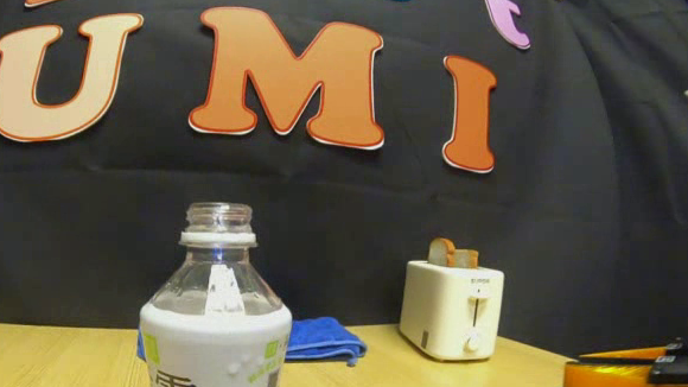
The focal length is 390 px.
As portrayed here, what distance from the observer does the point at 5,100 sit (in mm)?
439

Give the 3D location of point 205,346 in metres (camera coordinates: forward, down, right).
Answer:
(0.100, 0.052, -0.041)

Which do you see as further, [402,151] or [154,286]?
[402,151]

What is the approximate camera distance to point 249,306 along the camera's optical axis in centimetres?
11.6

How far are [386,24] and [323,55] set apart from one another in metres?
0.197

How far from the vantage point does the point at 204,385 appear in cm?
9.9

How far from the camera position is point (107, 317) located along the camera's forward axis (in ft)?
1.572

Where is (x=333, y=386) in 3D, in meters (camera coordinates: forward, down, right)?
(0.361, 0.231, 0.000)

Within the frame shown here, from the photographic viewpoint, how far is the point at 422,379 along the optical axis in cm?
40.2

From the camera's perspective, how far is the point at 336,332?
514 mm

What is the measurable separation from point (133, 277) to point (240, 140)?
0.299 m

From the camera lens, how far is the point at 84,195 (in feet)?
1.578

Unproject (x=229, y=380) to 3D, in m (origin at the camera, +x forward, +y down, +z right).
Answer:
(0.102, 0.066, -0.034)

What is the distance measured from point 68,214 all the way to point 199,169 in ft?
0.734

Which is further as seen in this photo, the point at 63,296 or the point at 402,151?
the point at 402,151

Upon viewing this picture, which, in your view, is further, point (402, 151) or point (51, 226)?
point (402, 151)

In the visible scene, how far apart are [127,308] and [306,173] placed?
384mm

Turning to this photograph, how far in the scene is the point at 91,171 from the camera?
0.489m

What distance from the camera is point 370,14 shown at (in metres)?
0.730

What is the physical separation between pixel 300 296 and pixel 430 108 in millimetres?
488

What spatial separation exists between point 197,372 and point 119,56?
63.4 cm
